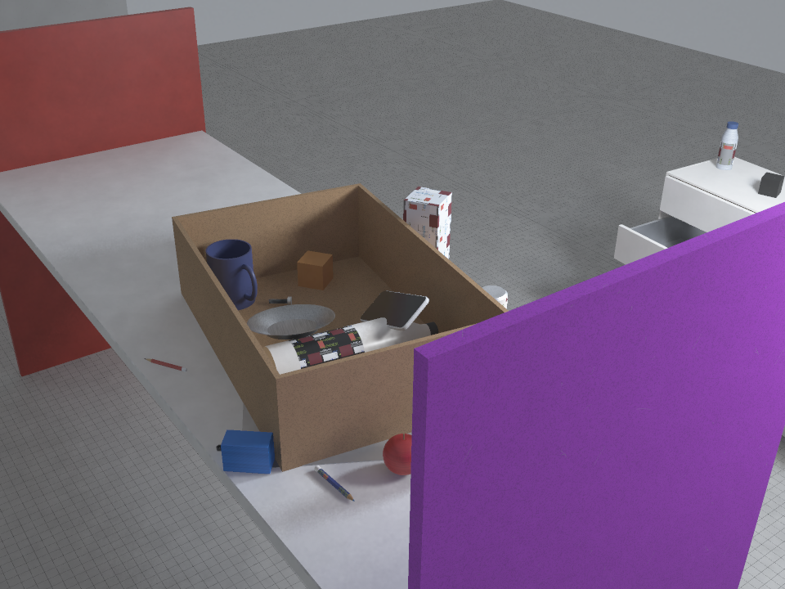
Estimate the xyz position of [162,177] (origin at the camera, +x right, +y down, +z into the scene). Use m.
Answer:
(-0.605, -0.308, 2.339)

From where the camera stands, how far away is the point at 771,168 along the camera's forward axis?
4.15 m

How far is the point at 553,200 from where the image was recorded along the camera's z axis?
12.480 feet

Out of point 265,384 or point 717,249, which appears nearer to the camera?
point 717,249

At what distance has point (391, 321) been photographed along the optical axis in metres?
1.53

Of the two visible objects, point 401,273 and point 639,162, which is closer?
point 401,273

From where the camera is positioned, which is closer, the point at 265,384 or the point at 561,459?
the point at 561,459

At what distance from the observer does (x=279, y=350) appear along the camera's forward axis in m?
1.47

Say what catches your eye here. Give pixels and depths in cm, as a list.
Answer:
- block (248, 451): 131.6 cm
- pencil (167, 365): 157.5 cm

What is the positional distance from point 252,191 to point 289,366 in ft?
2.98

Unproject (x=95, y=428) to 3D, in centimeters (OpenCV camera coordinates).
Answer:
(-81.1, 36.5, 243.2)

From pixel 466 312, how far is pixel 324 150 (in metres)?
2.89

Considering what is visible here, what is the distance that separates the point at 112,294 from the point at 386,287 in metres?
0.55

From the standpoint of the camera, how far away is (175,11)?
2461mm

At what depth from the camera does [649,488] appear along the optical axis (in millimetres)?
1100

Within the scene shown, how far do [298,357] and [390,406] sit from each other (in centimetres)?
18.7

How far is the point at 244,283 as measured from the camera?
1727mm

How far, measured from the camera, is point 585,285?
865 millimetres
